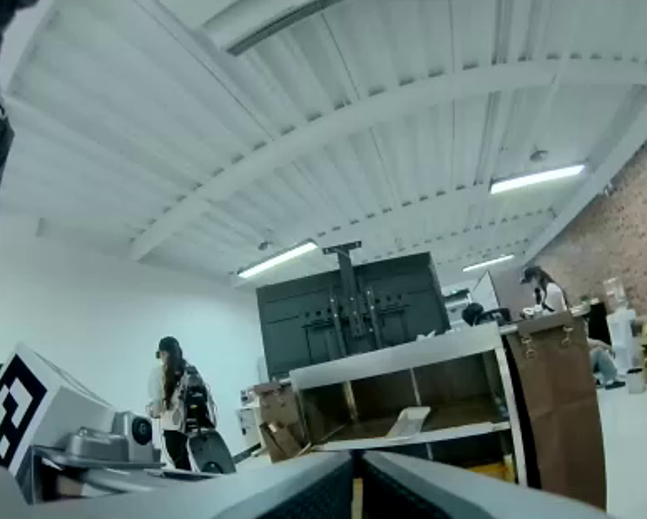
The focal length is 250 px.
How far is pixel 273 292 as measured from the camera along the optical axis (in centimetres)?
167.7

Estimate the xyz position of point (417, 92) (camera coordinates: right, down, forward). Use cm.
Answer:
(66.5, -131.1, 179.2)

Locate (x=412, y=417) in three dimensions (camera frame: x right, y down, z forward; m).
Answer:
(0.307, 0.545, 0.731)

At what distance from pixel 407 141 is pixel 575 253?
3537mm

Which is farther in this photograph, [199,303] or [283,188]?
[199,303]

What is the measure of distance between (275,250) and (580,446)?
12.247ft

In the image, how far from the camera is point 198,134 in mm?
1904

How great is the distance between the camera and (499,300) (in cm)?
235.7

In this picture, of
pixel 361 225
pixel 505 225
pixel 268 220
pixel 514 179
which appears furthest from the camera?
pixel 505 225

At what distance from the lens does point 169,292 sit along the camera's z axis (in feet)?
9.73

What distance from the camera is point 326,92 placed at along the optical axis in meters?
1.85

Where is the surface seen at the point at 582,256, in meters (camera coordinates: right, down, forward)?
(4.097, -0.314, 2.931)

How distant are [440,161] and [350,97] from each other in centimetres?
134.7

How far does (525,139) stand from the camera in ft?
7.73

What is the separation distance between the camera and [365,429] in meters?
0.86

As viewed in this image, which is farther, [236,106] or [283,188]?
[283,188]

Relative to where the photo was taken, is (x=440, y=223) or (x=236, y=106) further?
(x=440, y=223)

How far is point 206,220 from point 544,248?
5.83 meters

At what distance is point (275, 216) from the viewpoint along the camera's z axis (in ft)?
10.24

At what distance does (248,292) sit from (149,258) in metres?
1.85

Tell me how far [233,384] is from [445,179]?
396.6 centimetres

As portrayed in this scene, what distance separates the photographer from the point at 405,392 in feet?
3.44

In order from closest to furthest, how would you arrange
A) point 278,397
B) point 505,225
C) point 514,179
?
point 278,397
point 514,179
point 505,225
